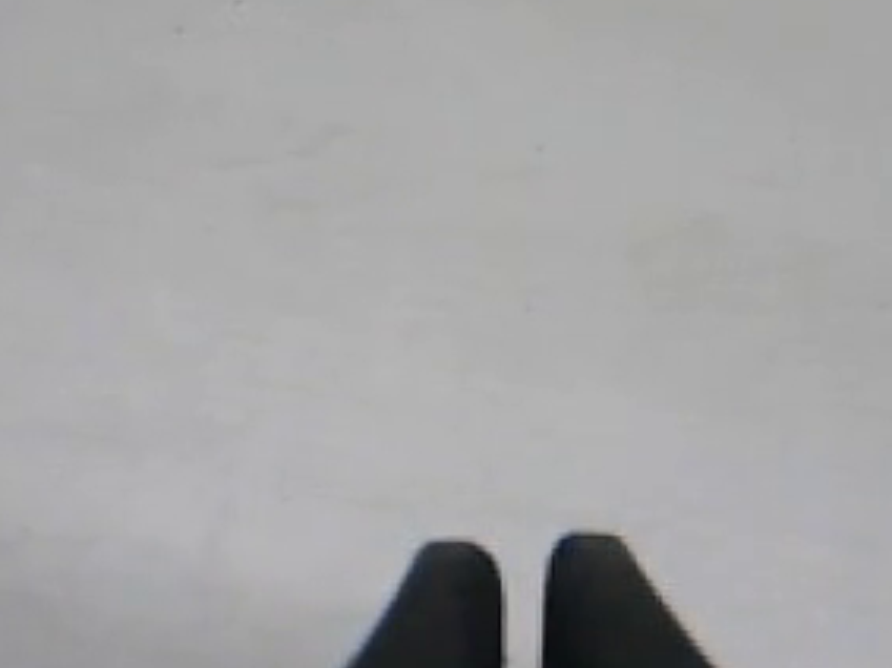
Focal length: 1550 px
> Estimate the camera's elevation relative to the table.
The camera is at 10.4 in.
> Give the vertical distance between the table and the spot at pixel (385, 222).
Its height is 0.0 in.
